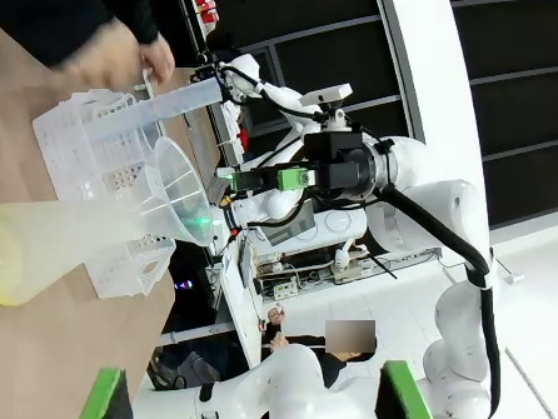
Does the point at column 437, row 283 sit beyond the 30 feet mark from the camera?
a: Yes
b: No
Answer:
b
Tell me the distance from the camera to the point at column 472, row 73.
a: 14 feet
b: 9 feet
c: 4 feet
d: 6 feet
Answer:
a
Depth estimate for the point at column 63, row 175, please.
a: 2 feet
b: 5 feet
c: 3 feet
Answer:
a
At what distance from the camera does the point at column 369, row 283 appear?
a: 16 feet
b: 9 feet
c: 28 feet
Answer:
a
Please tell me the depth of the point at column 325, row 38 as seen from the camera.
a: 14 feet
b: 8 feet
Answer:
a
